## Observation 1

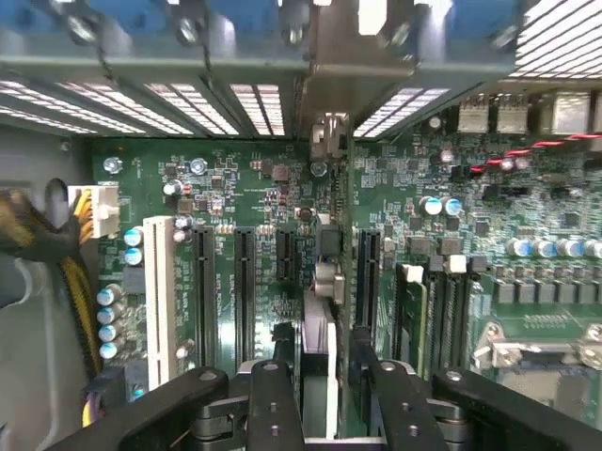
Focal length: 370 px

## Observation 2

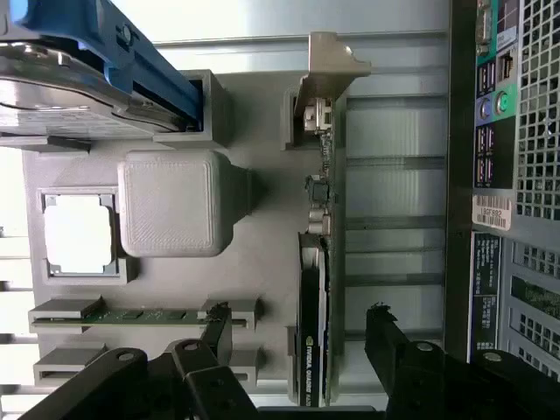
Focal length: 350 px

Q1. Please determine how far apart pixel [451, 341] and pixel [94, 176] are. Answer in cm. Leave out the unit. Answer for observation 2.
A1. 26.2

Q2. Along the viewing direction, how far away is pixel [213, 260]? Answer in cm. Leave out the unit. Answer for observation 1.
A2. 18.2

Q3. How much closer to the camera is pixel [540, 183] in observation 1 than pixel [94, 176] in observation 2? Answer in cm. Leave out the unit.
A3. 4.6

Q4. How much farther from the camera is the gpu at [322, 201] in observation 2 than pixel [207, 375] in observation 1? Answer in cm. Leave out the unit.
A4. 5.8

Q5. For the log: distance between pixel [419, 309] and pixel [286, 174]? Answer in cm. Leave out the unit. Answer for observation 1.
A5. 8.7

